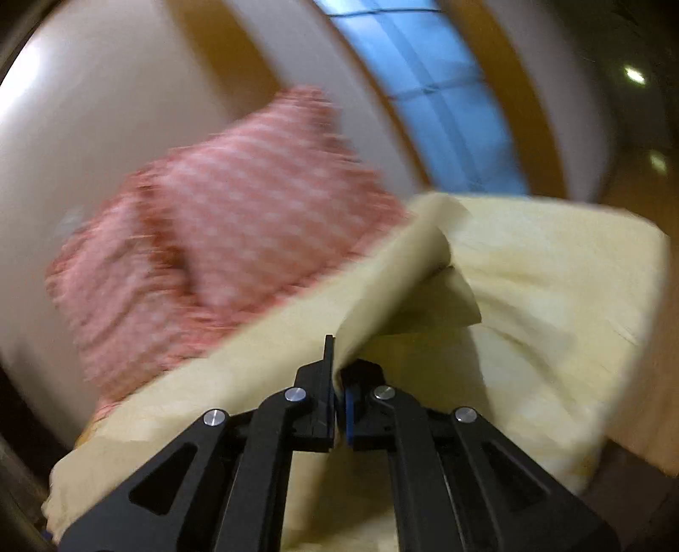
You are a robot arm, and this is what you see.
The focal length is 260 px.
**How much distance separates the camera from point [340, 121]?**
22.0 inches

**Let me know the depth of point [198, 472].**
1.7 inches

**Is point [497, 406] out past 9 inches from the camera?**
nope

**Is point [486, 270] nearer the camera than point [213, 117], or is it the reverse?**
point [486, 270]

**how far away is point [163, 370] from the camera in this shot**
17.1 inches

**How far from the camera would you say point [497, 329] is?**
6.3 inches

